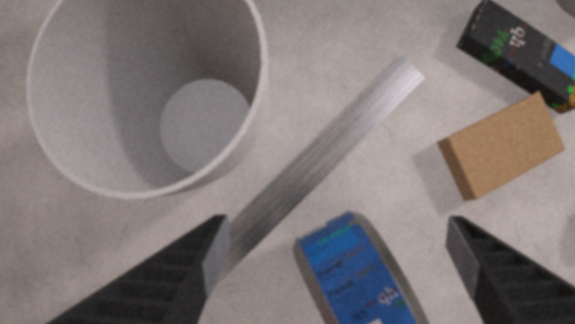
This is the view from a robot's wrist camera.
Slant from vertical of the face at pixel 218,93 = 90°
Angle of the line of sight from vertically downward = 6°
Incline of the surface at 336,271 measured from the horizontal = 39°
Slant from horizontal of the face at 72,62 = 85°
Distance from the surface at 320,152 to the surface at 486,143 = 9cm
